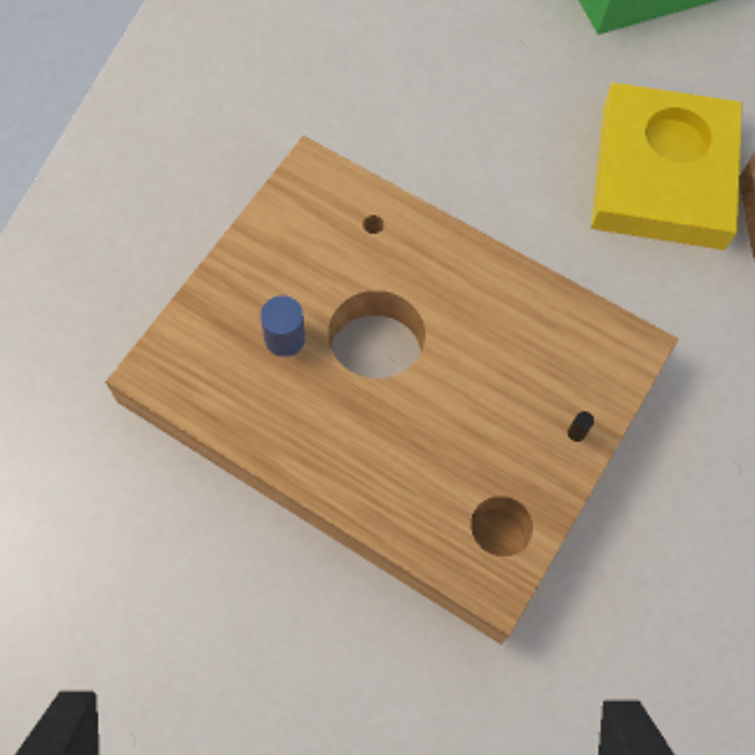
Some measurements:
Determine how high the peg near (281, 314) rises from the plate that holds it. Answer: Approximately 0.024m.
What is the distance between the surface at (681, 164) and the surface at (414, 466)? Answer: Approximately 0.220m.
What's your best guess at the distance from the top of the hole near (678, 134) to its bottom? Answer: Approximately 0.010m.
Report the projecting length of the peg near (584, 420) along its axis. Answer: Approximately 0.017m.
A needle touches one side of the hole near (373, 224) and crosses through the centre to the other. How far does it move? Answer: Approximately 0.011m.
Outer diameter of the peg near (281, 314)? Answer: Approximately 0.019m.
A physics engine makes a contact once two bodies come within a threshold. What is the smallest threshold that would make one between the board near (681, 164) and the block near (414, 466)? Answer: Approximately 0.048m.
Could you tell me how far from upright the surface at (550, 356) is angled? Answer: Approximately 90 degrees.
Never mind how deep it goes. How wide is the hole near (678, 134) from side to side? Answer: Approximately 0.035m.
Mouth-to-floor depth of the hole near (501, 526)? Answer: Approximately 0.024m.
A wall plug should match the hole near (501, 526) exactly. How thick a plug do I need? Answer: Approximately 0.027m.
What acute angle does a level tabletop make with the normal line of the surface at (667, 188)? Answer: Approximately 90 degrees.
